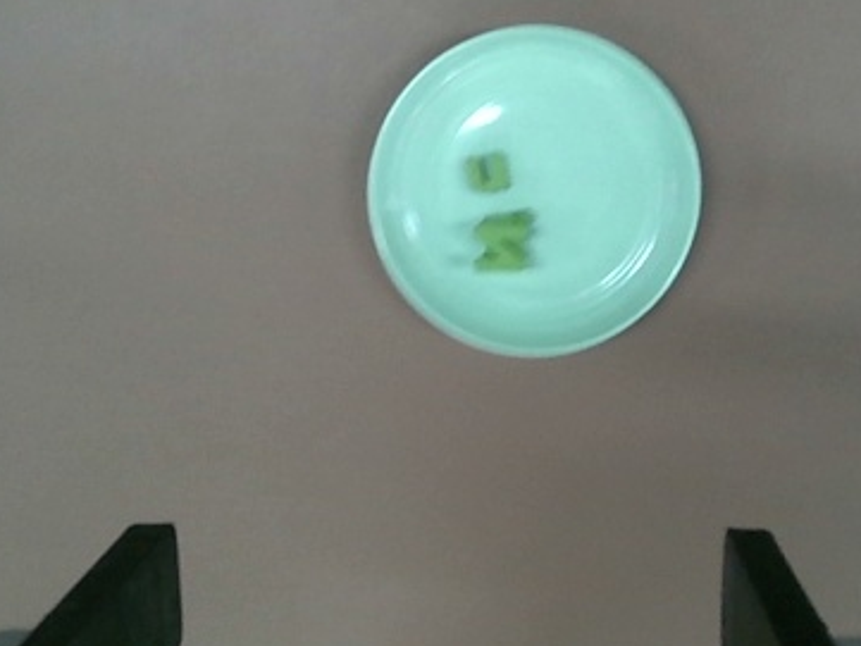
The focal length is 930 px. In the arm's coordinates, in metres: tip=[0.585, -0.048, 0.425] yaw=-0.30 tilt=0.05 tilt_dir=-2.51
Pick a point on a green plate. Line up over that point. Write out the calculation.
Green plate: at (535, 175)
Where the gripper would land: (511, 247)
Gap right in the image: about 0.016 m
Gap up in the image: about 0.045 m
Image right, in the arm's axes = (cos(yaw), sin(yaw)) = (cos(-0.30), sin(-0.30)) = (0.955, -0.296)
Image up, in the arm's axes = (-sin(yaw), cos(yaw)) = (0.296, 0.955)
Move = gap right * image right + gap up * image up = 0.016 * (0.955, -0.296) + 0.045 * (0.296, 0.955) = (0.029, 0.038) m
Goal = tip + move = (0.585, -0.048) + (0.029, 0.038) = (0.614, -0.010) m
Length of the move = sqrt(0.029^2 + 0.038^2) = 0.048 m
Lined up already (within 0.02 m)? 0.048 >= 0.02, so no
